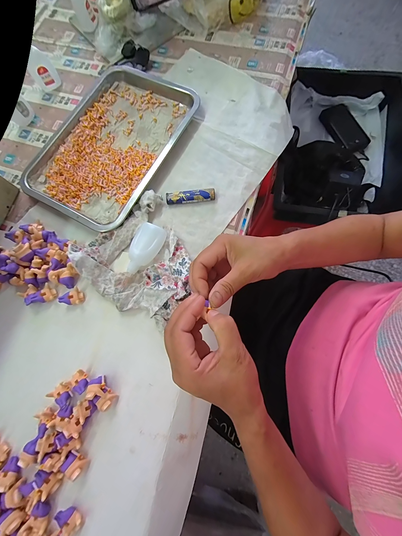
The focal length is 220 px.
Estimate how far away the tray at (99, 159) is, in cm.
39.3
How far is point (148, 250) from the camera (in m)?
0.319
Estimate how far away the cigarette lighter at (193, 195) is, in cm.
35.8
